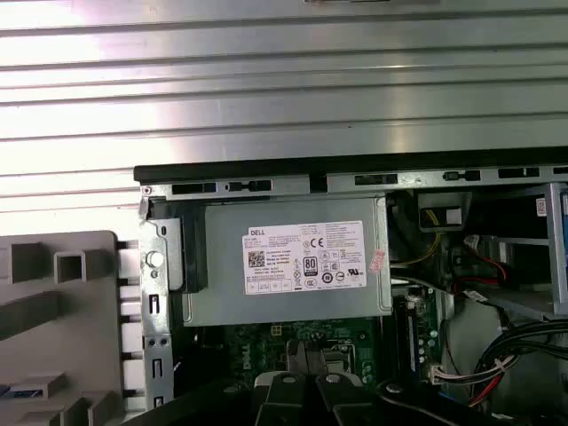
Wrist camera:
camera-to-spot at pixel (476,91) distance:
39.0 cm
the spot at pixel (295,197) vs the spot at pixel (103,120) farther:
The spot at pixel (103,120)
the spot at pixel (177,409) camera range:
9.1 cm
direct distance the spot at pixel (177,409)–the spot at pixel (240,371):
29.1 cm
